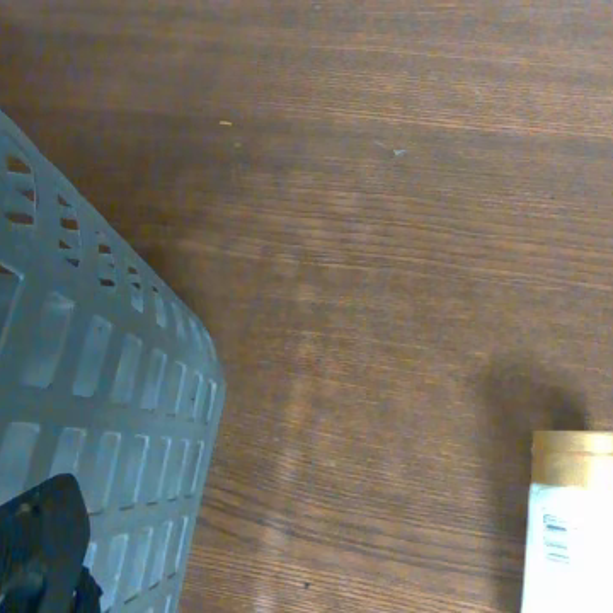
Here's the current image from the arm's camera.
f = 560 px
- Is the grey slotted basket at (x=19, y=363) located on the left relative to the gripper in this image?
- yes
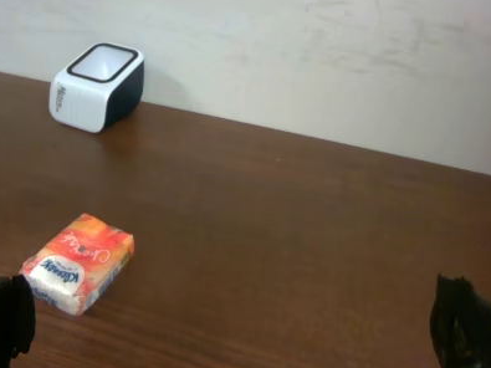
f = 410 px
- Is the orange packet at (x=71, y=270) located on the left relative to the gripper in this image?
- yes
